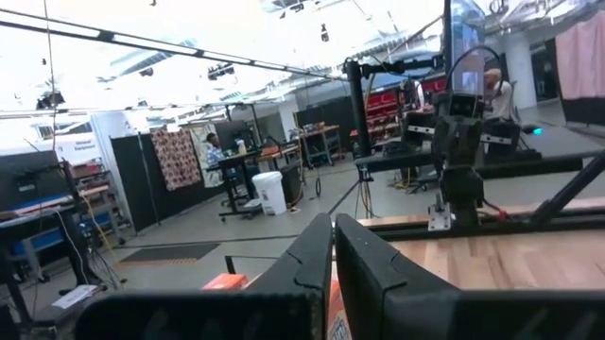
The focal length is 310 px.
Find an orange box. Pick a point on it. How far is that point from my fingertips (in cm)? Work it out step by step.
Where the fingertips would meet: at (333, 226), depth ≈ 11.0 cm
Orange box: at (228, 281), depth ≈ 38.0 cm
Ahead = object depth − fingertip depth = 38.0 − 11.0 = 27.0 cm
Right of the fingertips ≈ -10.6 cm
Down from the fingertips ≈ 11.7 cm
Straight-line distance = √(ahead² + right² + down²) = √(27.0² + (-10.6)² + 11.7²) = 31.3 cm
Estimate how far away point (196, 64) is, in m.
5.586
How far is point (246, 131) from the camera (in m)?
4.835
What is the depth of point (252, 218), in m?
4.539
